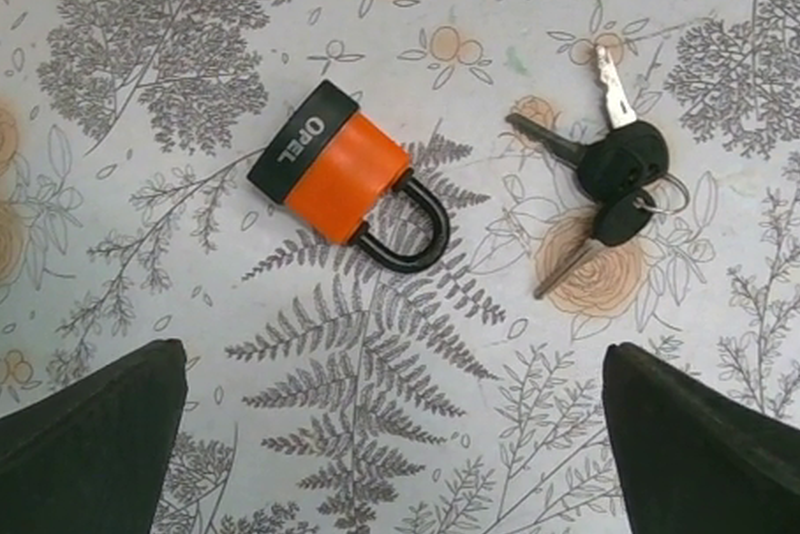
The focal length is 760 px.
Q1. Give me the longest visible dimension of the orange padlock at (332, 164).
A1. Around 7.1cm.

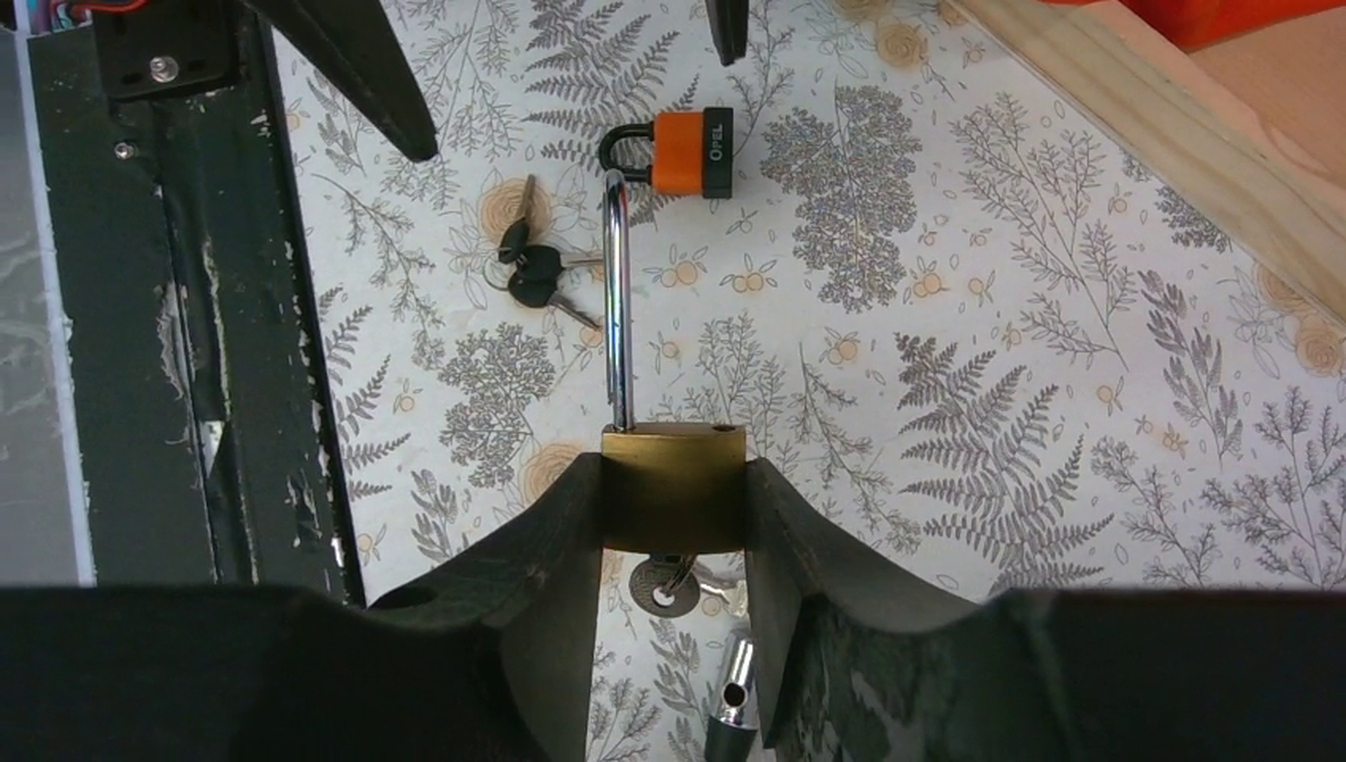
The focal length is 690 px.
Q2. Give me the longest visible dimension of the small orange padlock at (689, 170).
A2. Around 7.3cm.

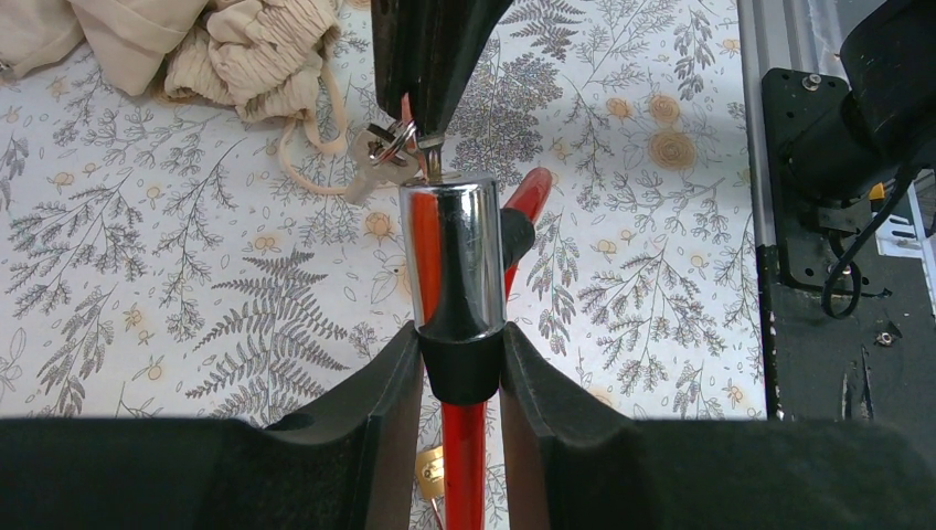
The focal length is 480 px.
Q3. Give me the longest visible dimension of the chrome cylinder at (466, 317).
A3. Around 4.1cm.

